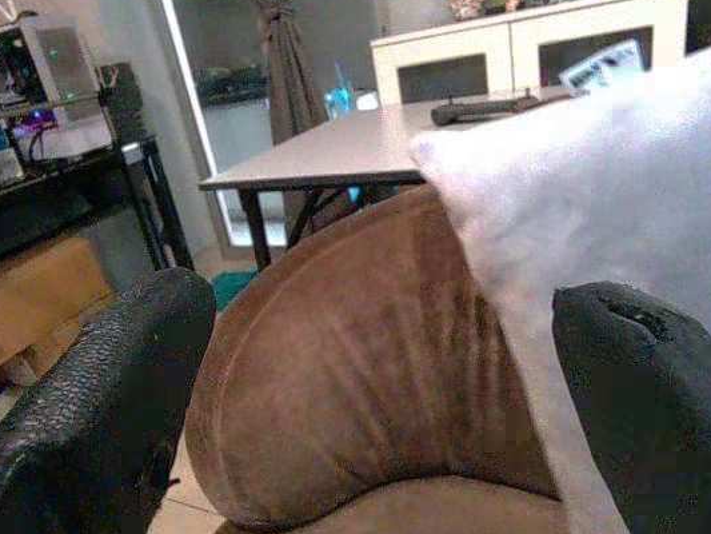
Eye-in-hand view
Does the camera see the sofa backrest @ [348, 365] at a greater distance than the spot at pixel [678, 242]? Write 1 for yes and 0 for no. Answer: 1
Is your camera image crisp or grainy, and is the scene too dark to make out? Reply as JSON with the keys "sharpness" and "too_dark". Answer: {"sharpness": "grainy", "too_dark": false}
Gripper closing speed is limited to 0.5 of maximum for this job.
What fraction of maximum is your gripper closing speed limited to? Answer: My gripper closing speed is limited to 0.5 of maximum.
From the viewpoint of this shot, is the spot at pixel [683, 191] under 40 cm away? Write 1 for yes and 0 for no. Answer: 1
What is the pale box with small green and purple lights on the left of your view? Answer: It looks like a desktop computer case.
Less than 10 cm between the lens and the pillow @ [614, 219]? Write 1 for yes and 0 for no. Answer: 0
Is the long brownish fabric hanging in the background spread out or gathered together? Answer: It is gathered together into a narrow bundle.
